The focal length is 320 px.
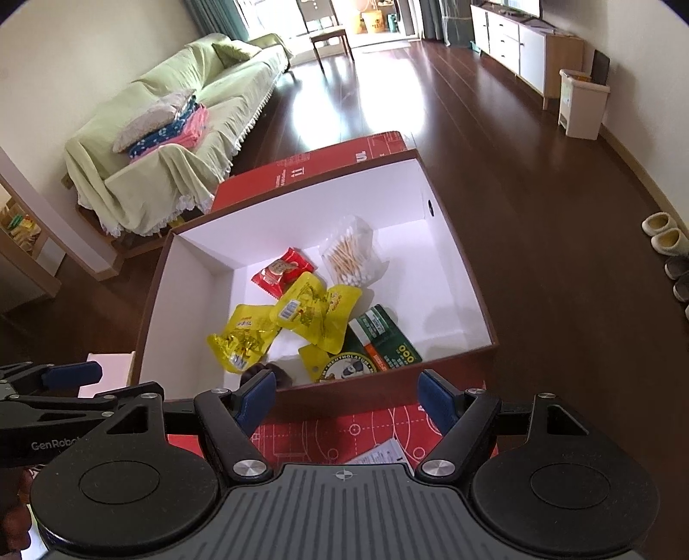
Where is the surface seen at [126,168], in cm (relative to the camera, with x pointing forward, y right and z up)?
(123.4, -107.4, 63.9)

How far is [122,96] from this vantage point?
1422 millimetres

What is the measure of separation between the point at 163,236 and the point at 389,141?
1.66 metres

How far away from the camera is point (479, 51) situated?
2.31 metres

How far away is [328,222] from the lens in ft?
1.36

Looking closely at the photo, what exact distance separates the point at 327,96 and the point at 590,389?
2.68 m

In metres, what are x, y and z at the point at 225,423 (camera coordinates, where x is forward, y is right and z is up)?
(0.074, -0.030, -0.032)

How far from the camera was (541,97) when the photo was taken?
1.60m

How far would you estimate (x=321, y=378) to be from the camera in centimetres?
34.5

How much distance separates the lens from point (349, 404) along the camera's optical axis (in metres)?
0.28

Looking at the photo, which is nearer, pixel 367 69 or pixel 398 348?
pixel 398 348

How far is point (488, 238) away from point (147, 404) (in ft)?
4.38

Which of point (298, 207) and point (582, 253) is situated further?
point (582, 253)

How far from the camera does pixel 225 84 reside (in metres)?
2.02

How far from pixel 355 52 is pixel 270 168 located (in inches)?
138.31

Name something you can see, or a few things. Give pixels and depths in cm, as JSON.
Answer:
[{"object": "paper", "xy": [381, 455], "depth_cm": 28.9}, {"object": "red mat", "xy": [366, 424], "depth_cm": 31.2}]

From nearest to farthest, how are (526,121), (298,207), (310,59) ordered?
(298,207) < (526,121) < (310,59)

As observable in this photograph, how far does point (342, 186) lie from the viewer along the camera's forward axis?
36.9cm
